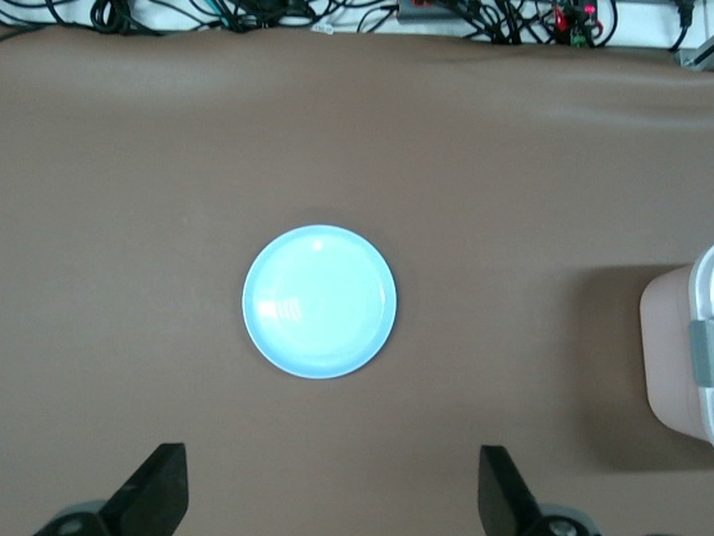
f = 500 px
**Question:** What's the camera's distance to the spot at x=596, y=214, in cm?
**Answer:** I'd estimate 65cm.

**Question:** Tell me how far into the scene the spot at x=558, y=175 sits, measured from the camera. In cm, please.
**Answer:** 65cm from the camera.

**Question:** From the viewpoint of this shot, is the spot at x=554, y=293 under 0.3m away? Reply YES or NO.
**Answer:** NO.

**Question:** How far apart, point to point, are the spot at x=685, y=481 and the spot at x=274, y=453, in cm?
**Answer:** Looks like 51cm.

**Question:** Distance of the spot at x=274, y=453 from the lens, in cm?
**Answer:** Estimated at 59cm.

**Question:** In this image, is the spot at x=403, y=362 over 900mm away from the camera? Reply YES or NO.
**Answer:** NO.

